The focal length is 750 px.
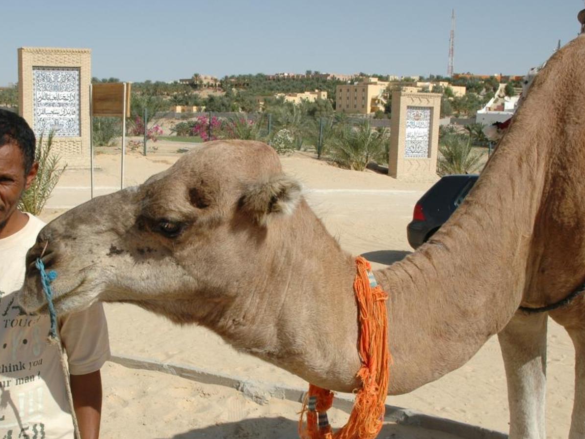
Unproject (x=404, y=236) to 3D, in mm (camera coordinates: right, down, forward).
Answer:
(2286, 357, 15577)

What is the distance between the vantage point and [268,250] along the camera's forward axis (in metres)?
2.64

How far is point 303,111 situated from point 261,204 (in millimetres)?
44245

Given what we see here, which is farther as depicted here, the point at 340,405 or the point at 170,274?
the point at 340,405

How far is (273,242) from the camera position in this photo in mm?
2654

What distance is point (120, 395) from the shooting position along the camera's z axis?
19.8ft

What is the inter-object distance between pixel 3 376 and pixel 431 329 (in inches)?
65.2

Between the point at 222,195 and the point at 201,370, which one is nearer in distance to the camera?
the point at 222,195

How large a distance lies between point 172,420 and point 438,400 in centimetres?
231

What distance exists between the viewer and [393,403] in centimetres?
626

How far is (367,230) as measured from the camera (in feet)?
53.1

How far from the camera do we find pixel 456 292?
3.14m

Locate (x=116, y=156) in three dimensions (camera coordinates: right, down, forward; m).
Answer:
(-6.52, -2.34, 27.32)

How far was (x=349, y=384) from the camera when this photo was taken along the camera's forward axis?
2.80 m

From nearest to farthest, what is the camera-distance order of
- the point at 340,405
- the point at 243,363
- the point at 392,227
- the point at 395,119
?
the point at 340,405
the point at 243,363
the point at 392,227
the point at 395,119

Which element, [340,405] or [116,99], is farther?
[116,99]

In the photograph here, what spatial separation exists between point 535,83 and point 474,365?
14.4ft

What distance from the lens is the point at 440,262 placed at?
3.20 meters

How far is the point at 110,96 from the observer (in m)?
13.8

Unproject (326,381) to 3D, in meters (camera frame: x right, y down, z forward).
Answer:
(0.13, 0.61, 2.79)

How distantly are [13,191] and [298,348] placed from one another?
3.76ft

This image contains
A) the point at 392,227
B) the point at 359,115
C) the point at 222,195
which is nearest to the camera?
the point at 222,195

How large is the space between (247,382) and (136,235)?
394 cm
